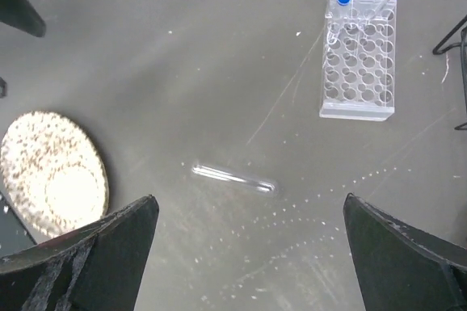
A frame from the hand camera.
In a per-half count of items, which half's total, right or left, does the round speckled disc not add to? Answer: right
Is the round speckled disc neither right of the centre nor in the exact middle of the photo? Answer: yes
